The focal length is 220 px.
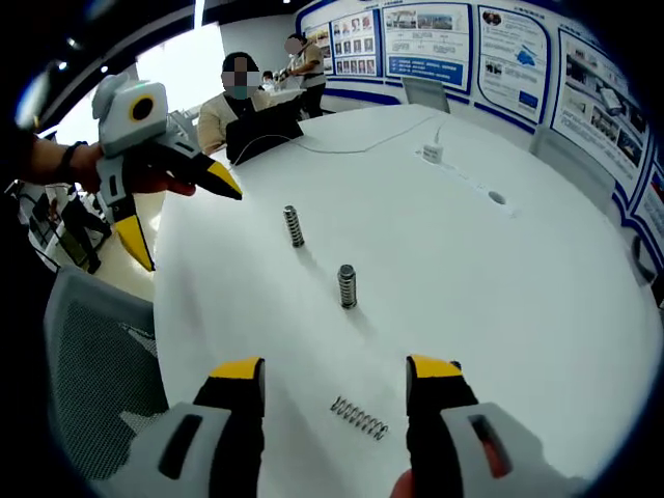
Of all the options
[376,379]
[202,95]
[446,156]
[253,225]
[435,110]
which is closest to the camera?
[376,379]

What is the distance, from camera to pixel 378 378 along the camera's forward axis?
170mm

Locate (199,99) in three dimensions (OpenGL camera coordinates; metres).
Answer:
(-2.451, 2.840, -2.563)

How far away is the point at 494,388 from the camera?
0.465 ft

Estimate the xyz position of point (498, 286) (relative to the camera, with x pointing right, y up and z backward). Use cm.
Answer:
(20.0, -3.7, -21.3)

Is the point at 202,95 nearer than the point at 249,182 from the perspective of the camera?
No

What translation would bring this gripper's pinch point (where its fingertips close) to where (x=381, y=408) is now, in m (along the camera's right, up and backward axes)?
(0.034, -0.067, -0.026)

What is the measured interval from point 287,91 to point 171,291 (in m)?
2.154

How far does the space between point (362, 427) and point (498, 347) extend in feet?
0.519

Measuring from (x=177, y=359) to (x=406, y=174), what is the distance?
462 millimetres

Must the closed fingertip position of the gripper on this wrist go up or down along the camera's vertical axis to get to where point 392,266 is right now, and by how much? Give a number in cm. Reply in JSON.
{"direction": "up", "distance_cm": 5.1}

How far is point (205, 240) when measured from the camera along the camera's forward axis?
0.306 metres

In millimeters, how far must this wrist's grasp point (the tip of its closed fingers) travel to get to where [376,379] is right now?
71

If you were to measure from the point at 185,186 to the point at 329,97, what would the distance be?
3948 millimetres

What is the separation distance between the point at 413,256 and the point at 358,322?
0.352 feet

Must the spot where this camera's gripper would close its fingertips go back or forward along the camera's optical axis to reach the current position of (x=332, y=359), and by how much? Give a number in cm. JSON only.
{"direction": "forward", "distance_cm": 5.9}

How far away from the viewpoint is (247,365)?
0.090 metres

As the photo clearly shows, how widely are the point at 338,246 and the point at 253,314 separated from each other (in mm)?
132

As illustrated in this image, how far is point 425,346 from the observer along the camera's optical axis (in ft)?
0.604

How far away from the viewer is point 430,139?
51.1cm

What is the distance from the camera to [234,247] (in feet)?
0.949

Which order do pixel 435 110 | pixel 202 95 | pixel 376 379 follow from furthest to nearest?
pixel 202 95, pixel 435 110, pixel 376 379

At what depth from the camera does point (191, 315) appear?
0.721 ft

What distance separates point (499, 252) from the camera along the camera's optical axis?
246 millimetres

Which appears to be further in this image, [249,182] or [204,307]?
[249,182]

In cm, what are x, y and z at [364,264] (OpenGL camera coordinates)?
(3.3, -0.8, -25.3)

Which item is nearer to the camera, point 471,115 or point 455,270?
point 455,270
